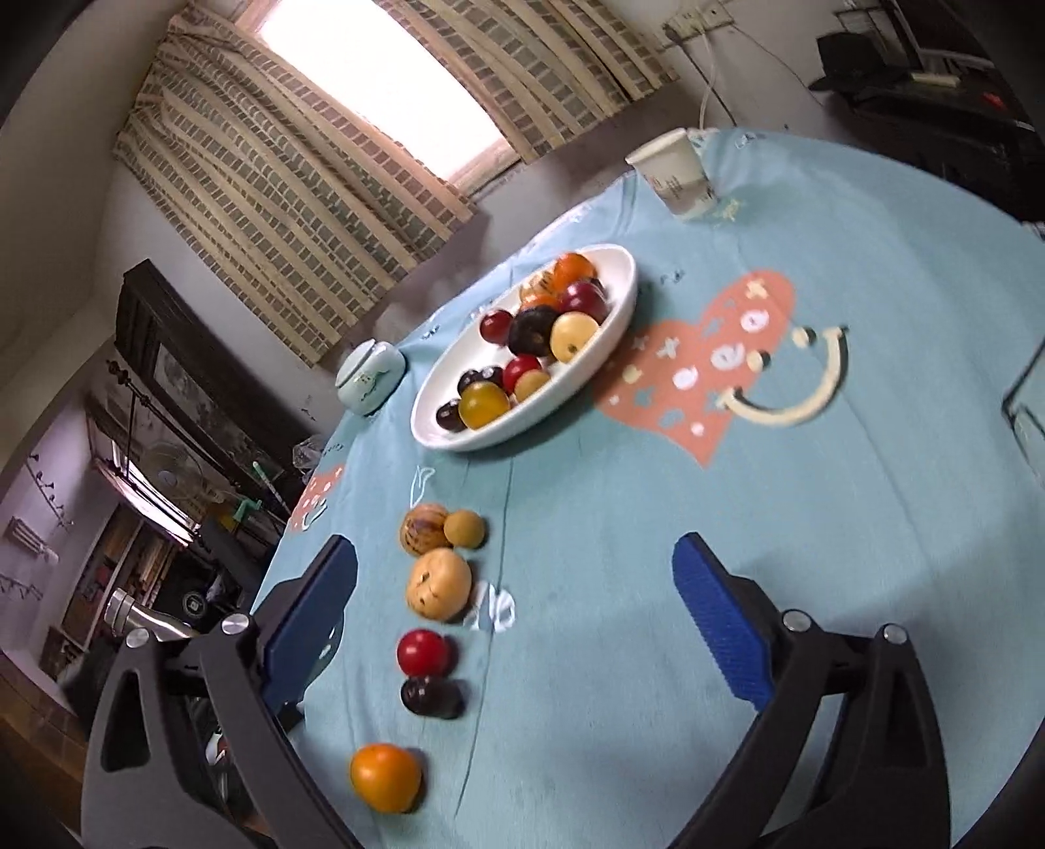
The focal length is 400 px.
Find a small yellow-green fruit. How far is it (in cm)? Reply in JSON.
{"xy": [466, 529], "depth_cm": 24.8}
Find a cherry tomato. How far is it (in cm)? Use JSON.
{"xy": [484, 402], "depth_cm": 29.8}
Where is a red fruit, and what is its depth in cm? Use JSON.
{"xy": [524, 364], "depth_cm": 30.5}
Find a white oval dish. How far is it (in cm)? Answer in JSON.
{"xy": [614, 266], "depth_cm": 33.9}
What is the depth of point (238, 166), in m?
0.883
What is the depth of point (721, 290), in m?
0.243
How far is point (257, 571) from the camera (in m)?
1.773
